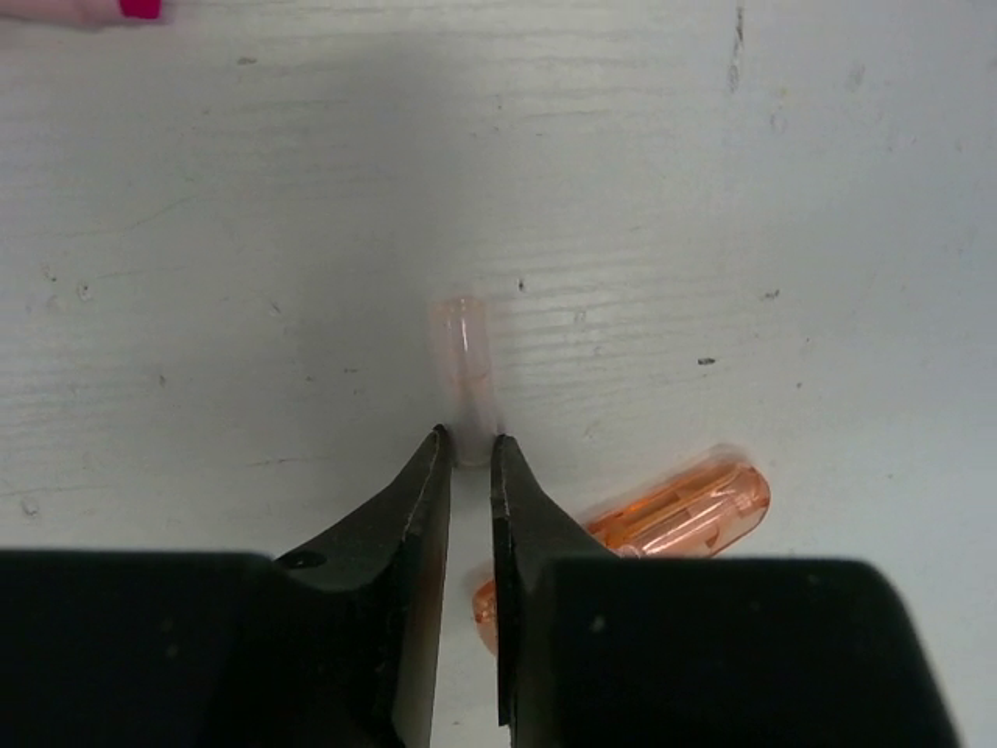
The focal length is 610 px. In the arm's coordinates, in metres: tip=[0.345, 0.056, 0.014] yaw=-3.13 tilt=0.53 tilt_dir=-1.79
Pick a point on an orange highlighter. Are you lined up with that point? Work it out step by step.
Orange highlighter: pixel (711, 505)
Where the gripper would land: (472, 446)
Error right in the image ~ 0.061 m
Error up in the image ~ -0.018 m
Image right, in the arm's axes = (cos(yaw), sin(yaw)) = (cos(-3.13), sin(-3.13)) = (-1.000, -0.012)
Image up, in the arm's axes = (-sin(yaw), cos(yaw)) = (0.012, -1.000)
Move = error right * image right + error up * image up = 0.061 * (-1.000, -0.012) + (-0.018) * (0.012, -1.000) = (-0.061, 0.017) m
Target = tip + move = (0.345, 0.056) + (-0.061, 0.017) = (0.284, 0.073) m
Length of the move = sqrt((-0.061)**2 + 0.017**2) = 0.063 m
Lined up (within 0.02 m)? 0.063 >= 0.02, so no
